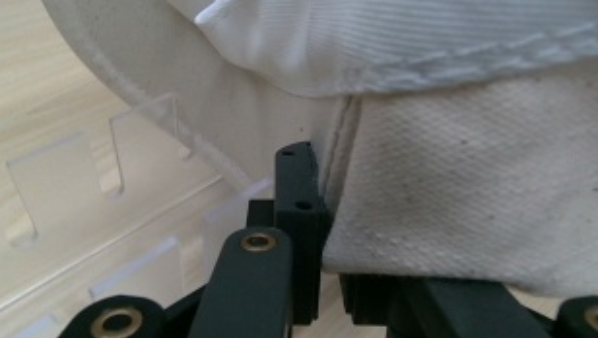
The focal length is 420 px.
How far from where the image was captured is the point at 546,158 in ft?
0.211

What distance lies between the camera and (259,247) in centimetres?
7.5

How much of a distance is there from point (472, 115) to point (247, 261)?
42 mm

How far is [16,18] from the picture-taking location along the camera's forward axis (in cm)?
34.4

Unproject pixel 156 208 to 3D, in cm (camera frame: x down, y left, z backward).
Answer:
(2.1, 7.4, -21.8)

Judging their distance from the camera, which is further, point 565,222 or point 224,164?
point 224,164

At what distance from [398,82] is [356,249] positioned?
31 mm

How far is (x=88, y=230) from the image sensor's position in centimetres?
20.0

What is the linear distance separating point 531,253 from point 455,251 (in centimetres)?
1.2

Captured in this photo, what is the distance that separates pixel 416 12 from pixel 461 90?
13 millimetres

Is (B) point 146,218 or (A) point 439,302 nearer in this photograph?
(A) point 439,302

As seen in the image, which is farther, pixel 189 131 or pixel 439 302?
pixel 189 131

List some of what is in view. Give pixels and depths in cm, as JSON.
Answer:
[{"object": "bag", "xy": [513, 189], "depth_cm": 6.5}]

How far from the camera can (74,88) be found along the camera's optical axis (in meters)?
0.288

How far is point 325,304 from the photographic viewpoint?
192mm

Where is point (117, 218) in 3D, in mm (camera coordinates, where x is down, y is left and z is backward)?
(25, 90, -207)

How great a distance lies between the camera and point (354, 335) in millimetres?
183

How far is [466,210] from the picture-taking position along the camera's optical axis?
0.067 m
